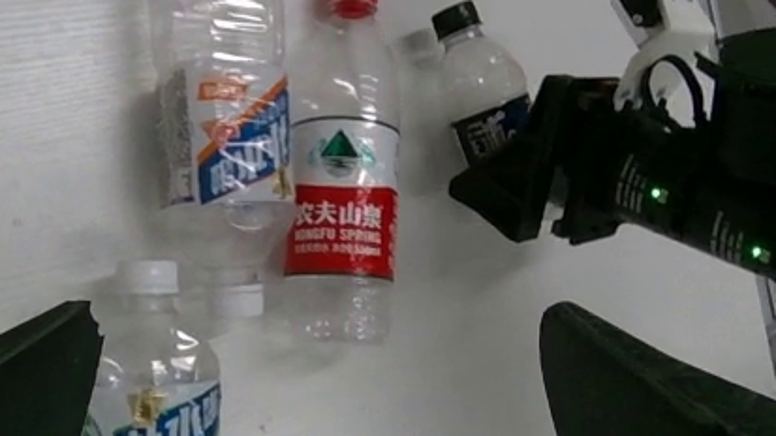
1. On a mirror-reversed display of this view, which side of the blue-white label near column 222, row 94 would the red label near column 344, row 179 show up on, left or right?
left
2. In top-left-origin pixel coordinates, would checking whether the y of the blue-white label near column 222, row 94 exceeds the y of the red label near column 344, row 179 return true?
no
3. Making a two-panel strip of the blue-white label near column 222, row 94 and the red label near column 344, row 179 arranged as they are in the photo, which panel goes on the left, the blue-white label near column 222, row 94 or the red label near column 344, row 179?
the blue-white label
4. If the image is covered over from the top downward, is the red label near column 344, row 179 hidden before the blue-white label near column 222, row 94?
no
